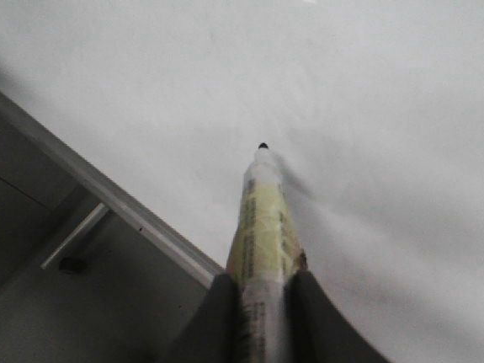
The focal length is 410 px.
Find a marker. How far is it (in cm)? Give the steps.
Location: (267, 254)
Opposite edges: (229, 273), (294, 273)
Apparent span = 294 - 229 = 65 px
Actual span ~ 1.8 cm
Distance from the camera = focal length * actual span / apparent span = 410 * 1.8 / 65 = 11.4 cm
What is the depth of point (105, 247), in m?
1.222
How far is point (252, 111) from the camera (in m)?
0.200
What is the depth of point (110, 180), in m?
0.288
